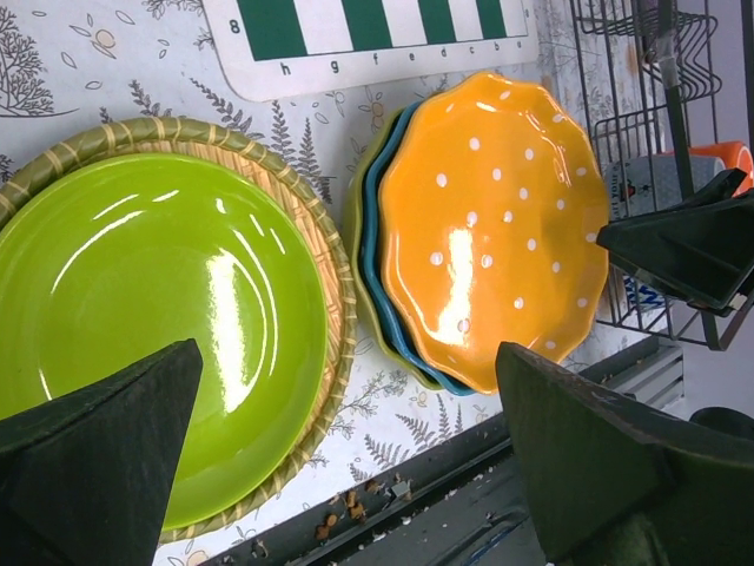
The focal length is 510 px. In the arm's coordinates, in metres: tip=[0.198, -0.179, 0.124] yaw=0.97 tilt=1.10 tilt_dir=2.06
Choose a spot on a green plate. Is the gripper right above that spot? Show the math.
Green plate: pixel (150, 256)
Spot straight below the gripper: (179, 334)
Gap right in the picture ≈ -0.021 m
Gap up in the picture ≈ 0.034 m
Picture right, in the arm's axes = (cos(yaw), sin(yaw)) = (cos(0.97), sin(0.97)) = (0.565, 0.825)
Picture up, in the arm's axes = (-sin(yaw), cos(yaw)) = (-0.825, 0.565)
Move = gap right * picture right + gap up * picture up = -0.021 * (0.565, 0.825) + 0.034 * (-0.825, 0.565) = (-0.040, 0.002) m
Goal = tip + move = (0.198, -0.179) + (-0.040, 0.002) = (0.158, -0.177) m
Distance to move = sqrt((-0.040)^2 + 0.002^2) = 0.040 m
Lined up (within 0.02 m)? 0.040 >= 0.02, so no
